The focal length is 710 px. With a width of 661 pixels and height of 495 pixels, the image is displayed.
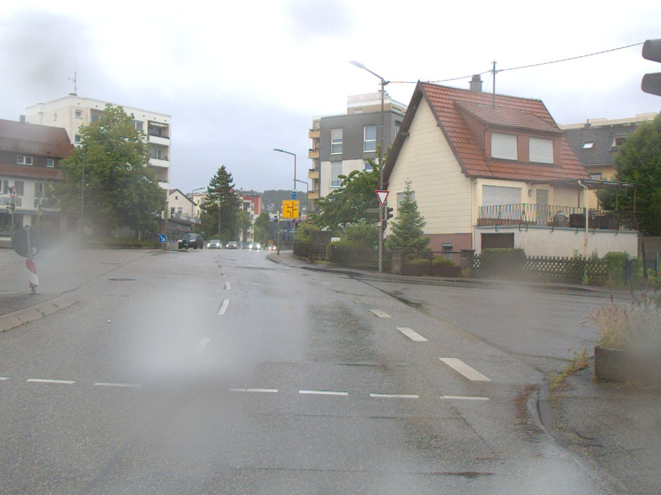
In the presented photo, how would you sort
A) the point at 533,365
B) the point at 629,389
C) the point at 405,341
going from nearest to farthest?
the point at 629,389
the point at 533,365
the point at 405,341

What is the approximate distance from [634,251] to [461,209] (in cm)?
838

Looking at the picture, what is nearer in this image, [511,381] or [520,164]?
[511,381]

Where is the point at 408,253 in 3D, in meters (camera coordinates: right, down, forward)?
(3.50, 0.28, 31.78)

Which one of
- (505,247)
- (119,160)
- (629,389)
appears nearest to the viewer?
(629,389)

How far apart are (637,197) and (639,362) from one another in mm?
35918

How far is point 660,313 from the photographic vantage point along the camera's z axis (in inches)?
293

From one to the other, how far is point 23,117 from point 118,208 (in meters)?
16.4

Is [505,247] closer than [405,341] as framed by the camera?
No

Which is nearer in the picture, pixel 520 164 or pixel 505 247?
pixel 505 247

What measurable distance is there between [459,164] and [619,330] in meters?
26.3

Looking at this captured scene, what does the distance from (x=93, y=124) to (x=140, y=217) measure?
1082 centimetres

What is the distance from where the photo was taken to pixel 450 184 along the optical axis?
3410cm

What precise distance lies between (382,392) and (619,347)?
2.54 m

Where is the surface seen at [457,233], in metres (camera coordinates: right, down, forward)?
(6.03, -0.64, 33.56)

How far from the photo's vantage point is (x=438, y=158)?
3497 centimetres

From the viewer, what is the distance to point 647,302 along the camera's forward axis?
769 cm

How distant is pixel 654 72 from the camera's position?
224 inches

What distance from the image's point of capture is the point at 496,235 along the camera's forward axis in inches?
1246

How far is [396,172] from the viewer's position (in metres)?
38.3

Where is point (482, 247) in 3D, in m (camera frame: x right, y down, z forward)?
(6.98, 0.00, 32.38)

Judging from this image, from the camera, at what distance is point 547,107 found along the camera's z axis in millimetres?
39321

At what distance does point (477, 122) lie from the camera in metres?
34.3
